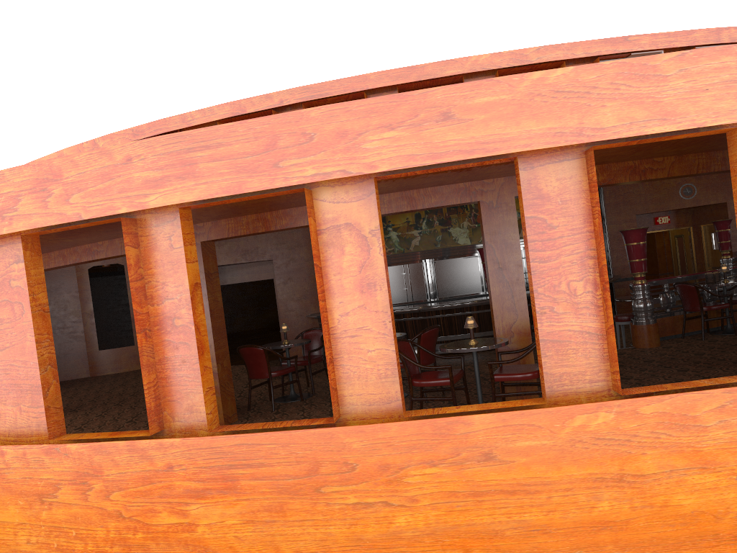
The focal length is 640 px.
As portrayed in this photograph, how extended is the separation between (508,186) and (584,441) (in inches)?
127

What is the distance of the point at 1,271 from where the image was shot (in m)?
4.70

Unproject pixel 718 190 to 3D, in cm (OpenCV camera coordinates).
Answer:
(827, -224, 1508)

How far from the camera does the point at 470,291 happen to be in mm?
16077

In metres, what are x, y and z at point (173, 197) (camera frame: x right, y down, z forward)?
(-1.21, -0.54, 3.97)

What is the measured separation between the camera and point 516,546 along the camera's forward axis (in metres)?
3.69

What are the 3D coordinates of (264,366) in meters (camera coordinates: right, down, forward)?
(-1.23, 0.96, 7.57)

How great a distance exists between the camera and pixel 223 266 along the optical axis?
1563 centimetres

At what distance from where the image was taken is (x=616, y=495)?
363cm

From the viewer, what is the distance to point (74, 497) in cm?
431

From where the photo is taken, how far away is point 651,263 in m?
18.8

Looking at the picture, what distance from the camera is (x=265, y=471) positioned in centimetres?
393

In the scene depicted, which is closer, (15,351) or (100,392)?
(15,351)

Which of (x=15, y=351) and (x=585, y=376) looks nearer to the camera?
(x=585, y=376)

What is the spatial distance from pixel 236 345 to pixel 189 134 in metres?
18.3

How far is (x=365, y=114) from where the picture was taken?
12.2 feet

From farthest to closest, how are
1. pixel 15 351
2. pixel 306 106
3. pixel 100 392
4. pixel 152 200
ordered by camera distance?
pixel 100 392, pixel 306 106, pixel 15 351, pixel 152 200

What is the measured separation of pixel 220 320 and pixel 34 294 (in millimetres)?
2823

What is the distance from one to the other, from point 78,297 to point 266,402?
7.38 m

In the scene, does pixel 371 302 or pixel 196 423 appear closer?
pixel 371 302

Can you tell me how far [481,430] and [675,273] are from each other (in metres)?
15.6

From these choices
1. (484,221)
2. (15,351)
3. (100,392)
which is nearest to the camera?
(15,351)

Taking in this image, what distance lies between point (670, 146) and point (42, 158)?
7.38 metres
